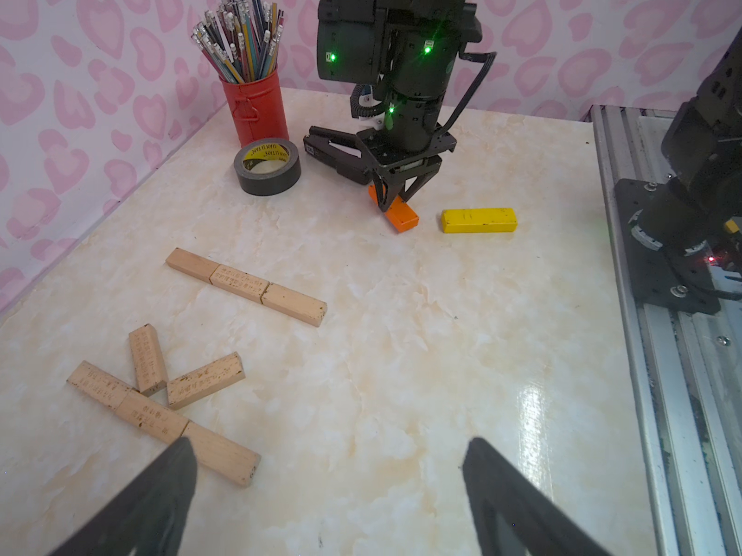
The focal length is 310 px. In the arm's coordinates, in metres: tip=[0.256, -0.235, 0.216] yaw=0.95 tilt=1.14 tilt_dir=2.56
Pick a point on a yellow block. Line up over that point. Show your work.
Yellow block: pixel (466, 221)
Spot straight below the gripper: (351, 507)
Offset right in the image ≈ 0.165 m
Offset up in the image ≈ 0.285 m
Image right, in the arm's axes = (cos(yaw), sin(yaw)) = (cos(0.95), sin(0.95)) = (0.582, 0.813)
Image up, in the arm's axes = (-sin(yaw), cos(yaw)) = (-0.813, 0.582)
Move = offset right · image right + offset up · image up = 0.165 · (0.582, 0.813) + 0.285 · (-0.813, 0.582) = (-0.136, 0.300) m
New position = tip + move = (0.256, -0.235) + (-0.136, 0.300) = (0.120, 0.065) m
Distance to move = √((-0.136)² + 0.300²) = 0.329 m
Lined up before the move (within 0.02 m)? 0.329 ≥ 0.02, so no
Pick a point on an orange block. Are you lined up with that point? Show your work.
Orange block: pixel (401, 215)
Spot straight below the gripper: (351, 507)
Offset right in the image ≈ 0.082 m
Offset up in the image ≈ 0.297 m
Image right, in the arm's axes = (cos(yaw), sin(yaw)) = (cos(0.95), sin(0.95)) = (0.582, 0.813)
Image up, in the arm's axes = (-sin(yaw), cos(yaw)) = (-0.813, 0.582)
Move = offset right · image right + offset up · image up = 0.082 · (0.582, 0.813) + 0.297 · (-0.813, 0.582) = (-0.194, 0.240) m
New position = tip + move = (0.256, -0.235) + (-0.194, 0.240) = (0.062, 0.005) m
Distance to move = √((-0.194)² + 0.240²) = 0.309 m
Lined up (within 0.02 m)? 0.309 ≥ 0.02, so no
